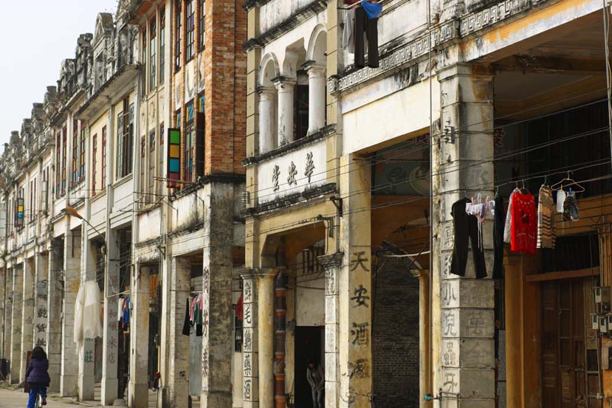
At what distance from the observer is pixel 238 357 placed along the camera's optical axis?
34223 mm

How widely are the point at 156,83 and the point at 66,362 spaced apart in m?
15.0

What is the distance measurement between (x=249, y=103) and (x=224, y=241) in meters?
3.48

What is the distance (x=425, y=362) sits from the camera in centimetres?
2514

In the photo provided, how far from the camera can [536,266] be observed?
70.8ft

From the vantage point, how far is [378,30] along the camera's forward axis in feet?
65.2

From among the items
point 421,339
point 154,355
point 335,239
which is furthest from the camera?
point 154,355

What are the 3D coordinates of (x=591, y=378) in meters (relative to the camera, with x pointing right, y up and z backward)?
(4.82, -2.95, -19.97)

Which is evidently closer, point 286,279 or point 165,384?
point 286,279

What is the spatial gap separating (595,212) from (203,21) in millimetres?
12322

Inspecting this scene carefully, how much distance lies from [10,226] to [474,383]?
4938cm

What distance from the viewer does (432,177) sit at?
17.4m

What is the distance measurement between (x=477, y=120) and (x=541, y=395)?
22.7ft

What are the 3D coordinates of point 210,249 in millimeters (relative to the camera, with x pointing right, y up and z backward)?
(-2191, -1045, -26811)

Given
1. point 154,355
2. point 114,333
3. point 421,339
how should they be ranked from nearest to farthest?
point 421,339 < point 114,333 < point 154,355

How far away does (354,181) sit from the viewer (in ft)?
68.1

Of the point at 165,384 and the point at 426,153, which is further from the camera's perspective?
the point at 165,384

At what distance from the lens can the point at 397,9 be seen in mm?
19121

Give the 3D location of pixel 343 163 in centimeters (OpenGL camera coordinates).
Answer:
(67, 72, -2100)

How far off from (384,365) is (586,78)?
11.4m

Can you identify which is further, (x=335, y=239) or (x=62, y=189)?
(x=62, y=189)

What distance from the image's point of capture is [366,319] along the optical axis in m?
20.5

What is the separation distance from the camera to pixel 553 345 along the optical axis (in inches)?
834
